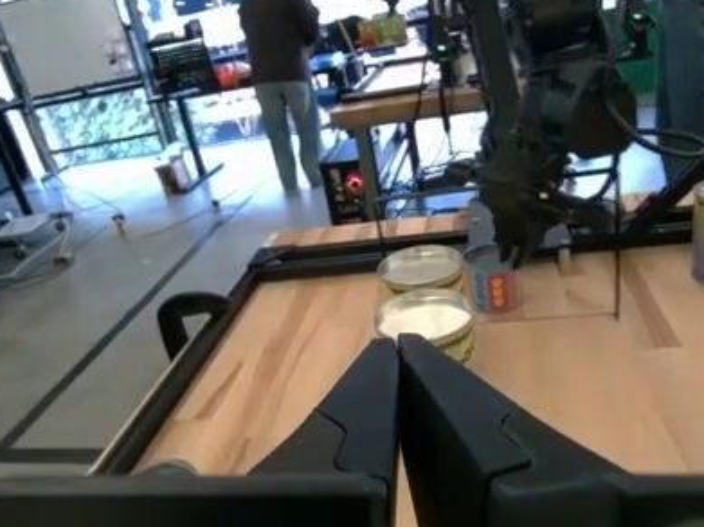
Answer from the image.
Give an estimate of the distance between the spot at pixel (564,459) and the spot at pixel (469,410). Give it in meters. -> 0.014 meters
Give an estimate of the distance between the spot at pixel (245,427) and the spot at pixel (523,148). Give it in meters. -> 0.372 meters
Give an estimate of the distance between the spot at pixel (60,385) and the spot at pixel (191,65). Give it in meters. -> 2.493 meters
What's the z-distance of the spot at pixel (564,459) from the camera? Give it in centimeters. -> 6.2 centimeters
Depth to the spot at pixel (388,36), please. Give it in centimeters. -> 315.6 centimeters
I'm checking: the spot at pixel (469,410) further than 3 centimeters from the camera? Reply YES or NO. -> YES
